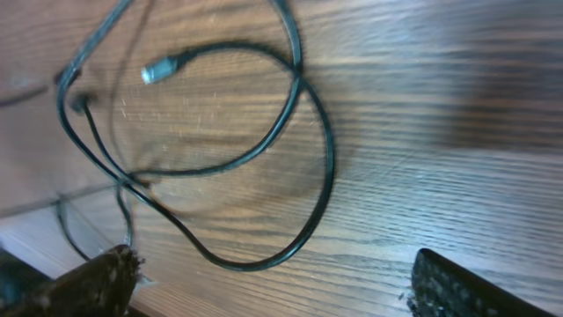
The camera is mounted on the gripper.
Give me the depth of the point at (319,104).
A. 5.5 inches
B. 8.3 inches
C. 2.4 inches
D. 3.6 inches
A
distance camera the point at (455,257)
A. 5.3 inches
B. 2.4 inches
A
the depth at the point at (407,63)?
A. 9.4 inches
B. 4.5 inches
B
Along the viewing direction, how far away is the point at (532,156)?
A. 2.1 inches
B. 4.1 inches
B
